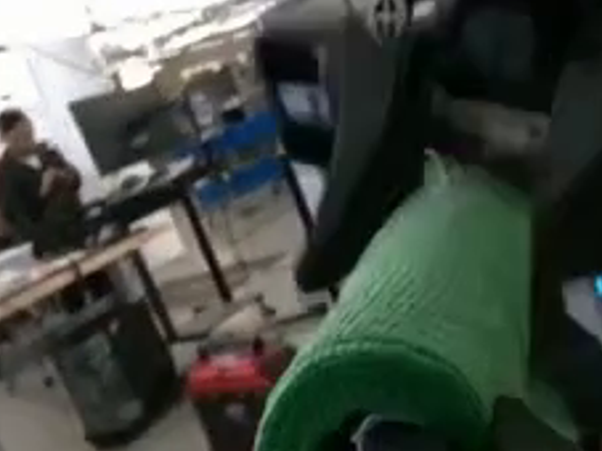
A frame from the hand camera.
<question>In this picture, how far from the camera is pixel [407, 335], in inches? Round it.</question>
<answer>4</answer>
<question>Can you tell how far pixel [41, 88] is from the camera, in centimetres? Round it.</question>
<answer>468</answer>
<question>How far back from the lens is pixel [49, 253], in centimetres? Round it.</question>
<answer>385</answer>
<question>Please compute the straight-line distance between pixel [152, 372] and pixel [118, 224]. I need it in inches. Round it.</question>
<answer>28</answer>
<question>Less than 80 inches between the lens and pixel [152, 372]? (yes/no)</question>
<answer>No.</answer>
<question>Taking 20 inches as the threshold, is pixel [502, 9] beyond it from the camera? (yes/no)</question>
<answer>No.</answer>
